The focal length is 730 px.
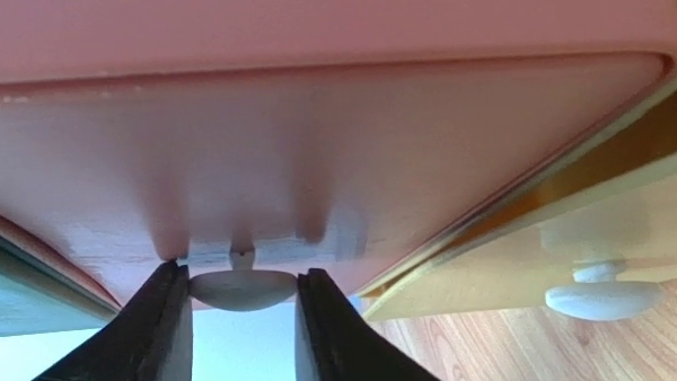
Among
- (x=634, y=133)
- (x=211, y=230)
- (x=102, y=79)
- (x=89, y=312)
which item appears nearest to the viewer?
(x=102, y=79)

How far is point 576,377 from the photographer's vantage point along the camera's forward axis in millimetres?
255

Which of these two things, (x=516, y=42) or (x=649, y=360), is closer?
(x=516, y=42)

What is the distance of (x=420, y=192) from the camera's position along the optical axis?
0.10m

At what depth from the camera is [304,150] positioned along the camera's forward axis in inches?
2.92

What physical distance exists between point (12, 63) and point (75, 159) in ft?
0.06

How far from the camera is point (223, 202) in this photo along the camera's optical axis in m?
0.09

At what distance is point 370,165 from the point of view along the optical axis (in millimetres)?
81

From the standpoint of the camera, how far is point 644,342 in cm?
21.3

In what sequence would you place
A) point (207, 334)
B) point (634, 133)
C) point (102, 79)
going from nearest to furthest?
point (102, 79) → point (634, 133) → point (207, 334)

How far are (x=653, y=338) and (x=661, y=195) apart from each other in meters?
0.14

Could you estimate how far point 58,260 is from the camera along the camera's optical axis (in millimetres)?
117

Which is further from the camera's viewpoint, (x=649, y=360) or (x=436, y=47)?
(x=649, y=360)

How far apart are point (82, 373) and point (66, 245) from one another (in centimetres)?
2.9

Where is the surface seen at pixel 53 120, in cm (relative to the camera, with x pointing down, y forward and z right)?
(-0.6, 5.8, -2.4)

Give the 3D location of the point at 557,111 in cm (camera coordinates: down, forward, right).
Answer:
(-0.7, 7.0, 2.0)

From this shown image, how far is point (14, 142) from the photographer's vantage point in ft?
0.20

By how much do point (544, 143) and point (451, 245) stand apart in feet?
0.17

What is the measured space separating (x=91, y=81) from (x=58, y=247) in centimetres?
6.4

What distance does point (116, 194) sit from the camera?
0.08 m

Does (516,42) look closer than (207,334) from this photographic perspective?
Yes

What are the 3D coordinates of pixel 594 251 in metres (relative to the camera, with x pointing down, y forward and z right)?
(0.010, 0.126, 0.042)
